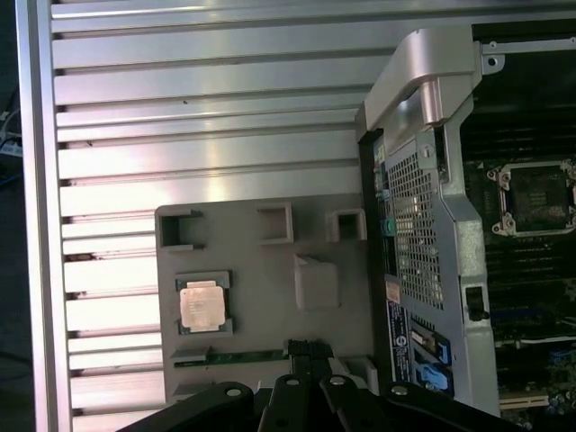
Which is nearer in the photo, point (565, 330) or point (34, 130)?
point (565, 330)

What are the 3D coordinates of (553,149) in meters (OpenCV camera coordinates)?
(0.276, -0.073, 0.364)

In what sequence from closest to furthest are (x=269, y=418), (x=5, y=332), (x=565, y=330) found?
1. (x=269, y=418)
2. (x=565, y=330)
3. (x=5, y=332)

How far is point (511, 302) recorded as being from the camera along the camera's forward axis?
35.9 cm

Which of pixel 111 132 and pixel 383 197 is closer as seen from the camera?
pixel 383 197

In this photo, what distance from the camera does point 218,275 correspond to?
1.157 feet

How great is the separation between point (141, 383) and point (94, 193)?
20.4 centimetres

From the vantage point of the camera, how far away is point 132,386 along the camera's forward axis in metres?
0.36

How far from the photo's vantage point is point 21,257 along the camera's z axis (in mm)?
1161

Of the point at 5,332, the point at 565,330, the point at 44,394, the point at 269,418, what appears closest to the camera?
the point at 269,418

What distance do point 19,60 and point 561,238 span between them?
597mm

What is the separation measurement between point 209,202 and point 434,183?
22.4cm

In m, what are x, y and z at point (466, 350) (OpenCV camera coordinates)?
(0.104, 0.076, 0.205)

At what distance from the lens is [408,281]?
0.968 ft

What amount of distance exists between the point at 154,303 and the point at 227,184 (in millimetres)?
145

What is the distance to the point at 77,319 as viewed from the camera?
0.37 meters

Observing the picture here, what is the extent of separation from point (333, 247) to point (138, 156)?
226mm

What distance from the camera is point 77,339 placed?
365 mm

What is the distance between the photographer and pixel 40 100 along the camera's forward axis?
0.37 meters

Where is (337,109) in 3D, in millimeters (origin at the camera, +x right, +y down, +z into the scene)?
(53, -119, 381)

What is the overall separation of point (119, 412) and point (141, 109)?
0.32 meters

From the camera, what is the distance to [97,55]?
37.7cm

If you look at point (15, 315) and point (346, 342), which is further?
point (15, 315)
